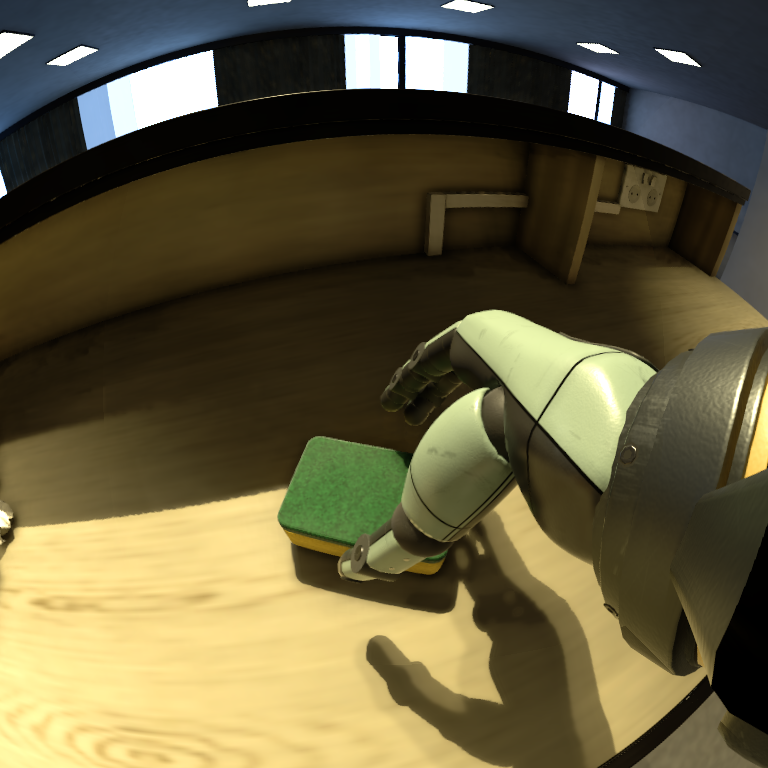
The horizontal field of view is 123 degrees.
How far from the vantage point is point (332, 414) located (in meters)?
0.277

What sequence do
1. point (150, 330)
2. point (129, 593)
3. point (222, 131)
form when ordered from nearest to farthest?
point (129, 593) → point (222, 131) → point (150, 330)

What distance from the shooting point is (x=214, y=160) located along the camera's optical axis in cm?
32.1

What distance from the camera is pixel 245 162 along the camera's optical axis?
1.101 ft

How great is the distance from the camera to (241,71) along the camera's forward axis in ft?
15.139

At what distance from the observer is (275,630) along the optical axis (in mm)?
162

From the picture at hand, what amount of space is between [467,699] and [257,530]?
0.532ft

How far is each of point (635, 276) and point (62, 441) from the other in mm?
804

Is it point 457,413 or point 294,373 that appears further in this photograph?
point 294,373

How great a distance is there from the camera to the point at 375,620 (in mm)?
168

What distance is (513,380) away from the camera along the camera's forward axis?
0.269 feet

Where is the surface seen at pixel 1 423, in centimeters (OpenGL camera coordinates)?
(-47.2, -4.9, -25.7)

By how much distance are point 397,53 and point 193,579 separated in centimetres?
860.9

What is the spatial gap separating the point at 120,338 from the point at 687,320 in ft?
2.558

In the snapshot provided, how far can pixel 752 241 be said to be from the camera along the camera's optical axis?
3.050 ft

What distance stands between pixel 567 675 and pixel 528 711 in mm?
30

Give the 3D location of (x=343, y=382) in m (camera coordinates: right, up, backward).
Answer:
(-0.034, 0.001, -0.302)

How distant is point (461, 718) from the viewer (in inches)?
4.92

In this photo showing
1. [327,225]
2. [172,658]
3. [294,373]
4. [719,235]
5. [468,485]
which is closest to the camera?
[468,485]

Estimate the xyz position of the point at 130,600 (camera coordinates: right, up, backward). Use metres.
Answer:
(-0.165, -0.141, -0.161)

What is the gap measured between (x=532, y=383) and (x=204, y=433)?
0.261 metres

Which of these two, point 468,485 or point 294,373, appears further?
point 294,373

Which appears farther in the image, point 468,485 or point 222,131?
point 222,131
